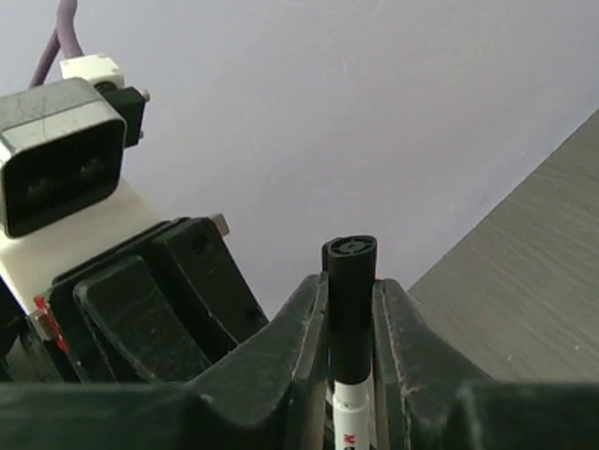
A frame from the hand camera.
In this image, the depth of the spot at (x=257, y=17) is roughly 70.3 cm.
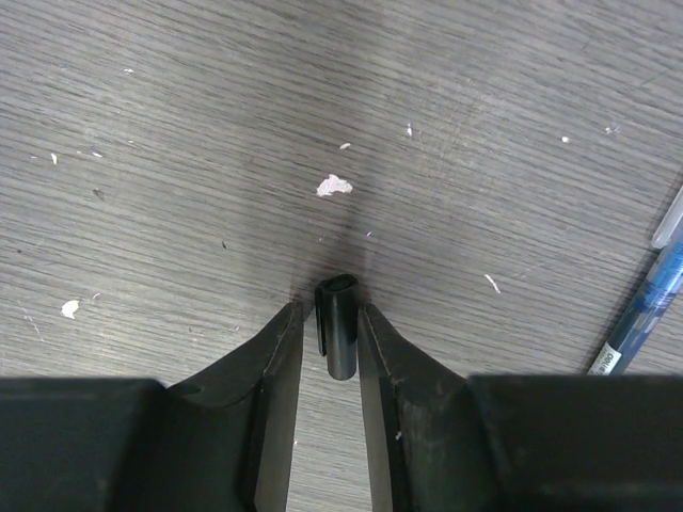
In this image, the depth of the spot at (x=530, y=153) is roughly 12.1 cm.
